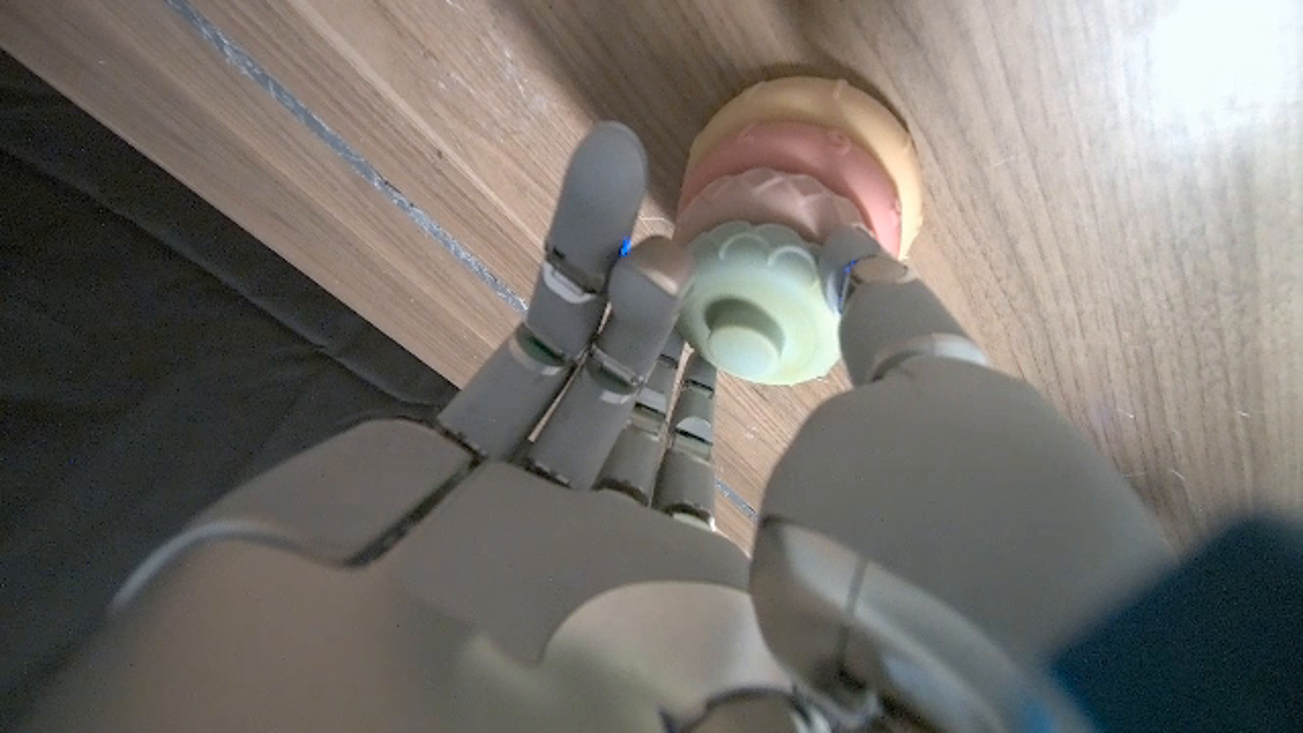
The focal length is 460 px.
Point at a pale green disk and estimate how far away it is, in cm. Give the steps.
Location: (762, 302)
Edges: (751, 381), (773, 227)
Size in pixels = √((773 − 751)² + (381 − 227)²) = 156 px
Physical size ≈ 4.5 cm
Depth = focal length × physical size ÷ size in pixels = 460 × 4.5 ÷ 156 = 13.3 cm
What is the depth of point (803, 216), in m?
0.13
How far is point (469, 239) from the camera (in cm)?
30.5
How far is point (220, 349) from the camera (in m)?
0.42
